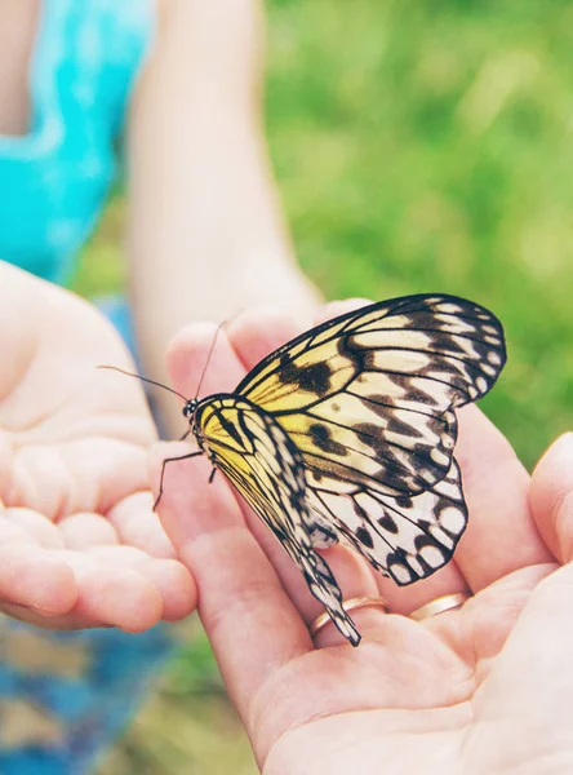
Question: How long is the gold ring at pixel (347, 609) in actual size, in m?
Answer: 0.02

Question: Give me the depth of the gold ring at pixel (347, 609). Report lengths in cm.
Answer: 33

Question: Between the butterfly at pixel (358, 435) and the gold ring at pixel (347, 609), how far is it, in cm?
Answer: 4

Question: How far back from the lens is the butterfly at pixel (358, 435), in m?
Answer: 0.33

